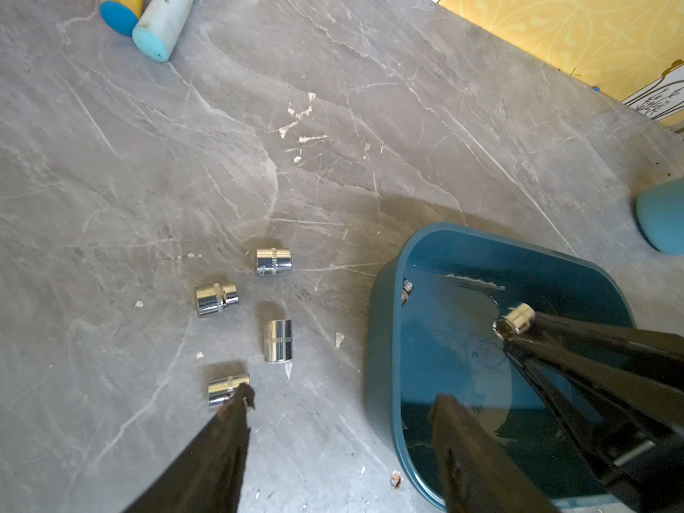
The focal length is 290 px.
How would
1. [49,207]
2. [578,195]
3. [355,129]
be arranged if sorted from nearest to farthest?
[49,207] → [355,129] → [578,195]

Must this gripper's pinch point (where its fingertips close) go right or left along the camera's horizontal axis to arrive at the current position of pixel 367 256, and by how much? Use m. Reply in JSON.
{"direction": "right", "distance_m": 0.023}

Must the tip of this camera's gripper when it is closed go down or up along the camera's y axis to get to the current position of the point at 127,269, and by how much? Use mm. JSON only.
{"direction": "up", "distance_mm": 40}

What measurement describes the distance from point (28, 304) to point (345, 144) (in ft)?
0.818

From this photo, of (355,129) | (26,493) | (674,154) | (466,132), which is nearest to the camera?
(26,493)

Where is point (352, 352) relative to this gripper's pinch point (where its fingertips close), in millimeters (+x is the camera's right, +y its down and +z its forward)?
(9, 22, 131)

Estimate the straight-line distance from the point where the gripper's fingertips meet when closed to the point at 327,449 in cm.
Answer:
13.4

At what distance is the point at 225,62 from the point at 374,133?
0.484 feet

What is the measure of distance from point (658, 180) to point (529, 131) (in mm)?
301

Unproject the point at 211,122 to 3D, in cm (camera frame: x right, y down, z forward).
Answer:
(-10.6, -10.2, 22.9)

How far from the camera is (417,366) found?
0.788ft

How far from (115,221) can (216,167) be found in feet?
0.249

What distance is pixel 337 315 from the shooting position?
23.0 cm

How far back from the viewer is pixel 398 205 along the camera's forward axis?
277 millimetres

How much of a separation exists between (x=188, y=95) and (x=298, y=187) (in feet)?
0.364

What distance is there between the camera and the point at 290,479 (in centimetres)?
19.2

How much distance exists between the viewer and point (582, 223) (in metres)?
0.376

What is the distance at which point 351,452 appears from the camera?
0.210 meters

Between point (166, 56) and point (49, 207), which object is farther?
point (166, 56)

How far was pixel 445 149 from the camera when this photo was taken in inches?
12.55

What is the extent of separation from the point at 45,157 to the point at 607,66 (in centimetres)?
75.7

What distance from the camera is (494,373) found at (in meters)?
0.266

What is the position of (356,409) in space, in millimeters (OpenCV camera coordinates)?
(11, 107, 218)

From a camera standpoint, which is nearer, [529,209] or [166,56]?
[166,56]

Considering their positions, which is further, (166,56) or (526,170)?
(526,170)

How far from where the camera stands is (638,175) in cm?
46.6

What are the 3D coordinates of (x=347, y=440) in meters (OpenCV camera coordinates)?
(0.004, 0.125, 0.211)
